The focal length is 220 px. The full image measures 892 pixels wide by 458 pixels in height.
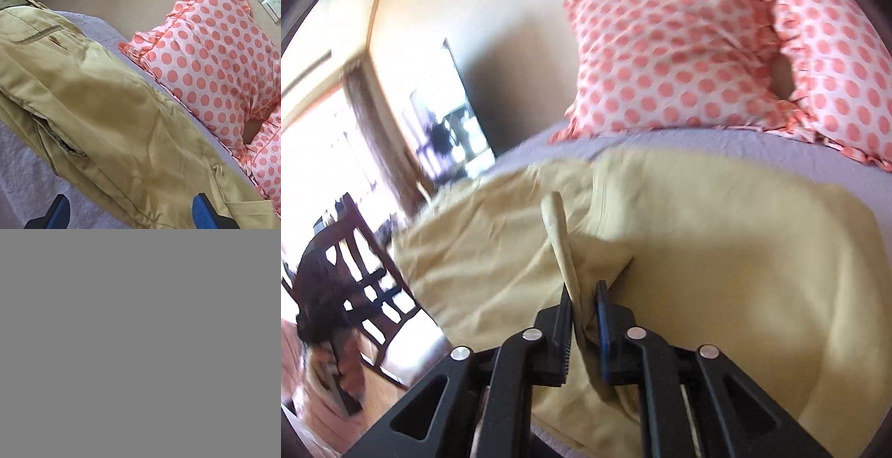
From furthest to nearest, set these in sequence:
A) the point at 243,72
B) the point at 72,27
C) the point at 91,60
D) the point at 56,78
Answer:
the point at 243,72 → the point at 72,27 → the point at 91,60 → the point at 56,78

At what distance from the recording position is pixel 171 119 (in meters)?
0.334

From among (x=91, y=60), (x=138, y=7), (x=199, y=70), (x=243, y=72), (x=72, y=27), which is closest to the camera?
(x=91, y=60)

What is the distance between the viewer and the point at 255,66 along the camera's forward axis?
1.942 ft

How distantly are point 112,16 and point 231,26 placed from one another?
1.225 feet

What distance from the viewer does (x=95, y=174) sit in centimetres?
12.8

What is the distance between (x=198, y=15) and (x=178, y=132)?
1.283ft

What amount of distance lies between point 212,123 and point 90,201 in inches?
18.99

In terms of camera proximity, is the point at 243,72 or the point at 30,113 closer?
the point at 30,113

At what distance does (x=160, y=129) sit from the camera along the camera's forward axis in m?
0.284

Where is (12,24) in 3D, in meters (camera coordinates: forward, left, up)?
(0.177, 0.123, 0.093)

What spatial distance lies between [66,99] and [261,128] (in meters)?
0.739

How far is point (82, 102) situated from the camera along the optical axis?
0.157 m

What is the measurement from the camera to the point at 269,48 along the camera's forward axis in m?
0.592

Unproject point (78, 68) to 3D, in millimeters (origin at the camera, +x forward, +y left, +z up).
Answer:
(181, 52, 40)

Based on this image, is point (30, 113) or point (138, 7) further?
point (138, 7)

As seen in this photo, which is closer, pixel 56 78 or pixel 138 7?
pixel 56 78

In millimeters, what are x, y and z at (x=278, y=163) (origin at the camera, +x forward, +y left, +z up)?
(613, -459, -147)

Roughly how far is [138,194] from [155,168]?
7.1 centimetres

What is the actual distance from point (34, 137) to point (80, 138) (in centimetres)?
2.9

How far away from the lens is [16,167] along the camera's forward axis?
0.137m

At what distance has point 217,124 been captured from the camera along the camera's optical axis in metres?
0.569

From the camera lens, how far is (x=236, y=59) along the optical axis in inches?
22.77
